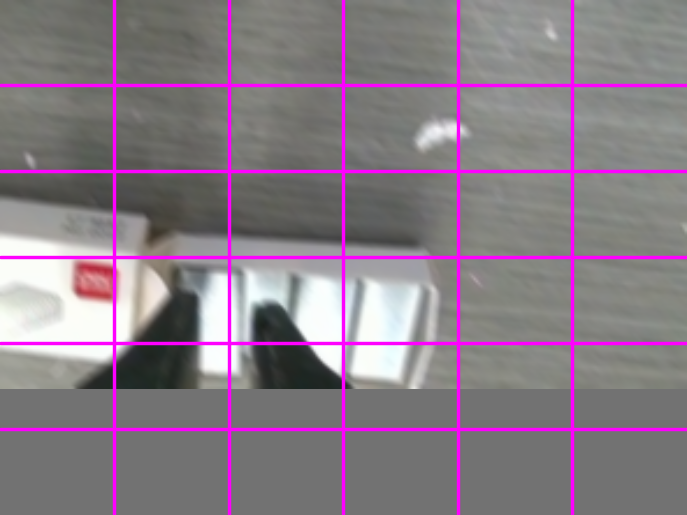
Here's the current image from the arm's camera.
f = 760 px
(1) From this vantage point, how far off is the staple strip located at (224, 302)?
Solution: 155 millimetres.
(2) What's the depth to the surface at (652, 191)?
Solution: 167 millimetres.
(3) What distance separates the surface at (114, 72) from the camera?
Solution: 141 millimetres.
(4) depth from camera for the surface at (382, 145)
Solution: 155 millimetres.
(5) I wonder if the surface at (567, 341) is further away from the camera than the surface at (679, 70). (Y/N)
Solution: Y.
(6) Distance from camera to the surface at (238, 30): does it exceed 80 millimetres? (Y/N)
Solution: Y.
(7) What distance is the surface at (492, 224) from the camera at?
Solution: 167 millimetres.
